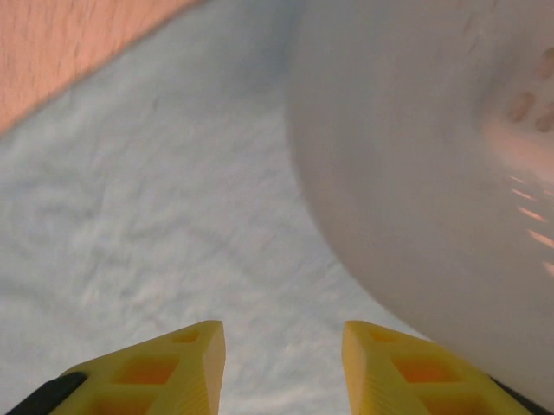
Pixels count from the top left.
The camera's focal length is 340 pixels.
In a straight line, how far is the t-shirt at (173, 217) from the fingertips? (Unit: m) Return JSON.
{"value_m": 0.121}
